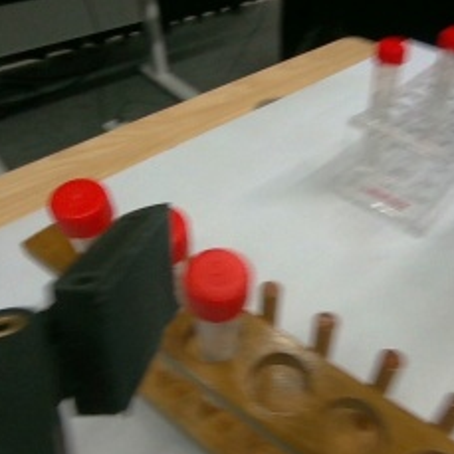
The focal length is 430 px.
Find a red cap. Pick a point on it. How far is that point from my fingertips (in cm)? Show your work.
Where the fingertips would meet: at (316, 247), depth: about 11.4 cm
Red cap: at (217, 272), depth: about 13.0 cm
Forward = object depth - fingertip depth = 13.0 - 11.4 = 1.6 cm
Right of the fingertips: about -2.8 cm
Down from the fingertips: about 0.9 cm
Distance = sqrt(forward^2 + right^2 + down^2) = sqrt(1.6^2 + (-2.8)^2 + 0.9^2) = 3.3 cm
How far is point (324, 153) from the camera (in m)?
0.41
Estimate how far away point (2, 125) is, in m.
1.55
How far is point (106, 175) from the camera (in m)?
0.41
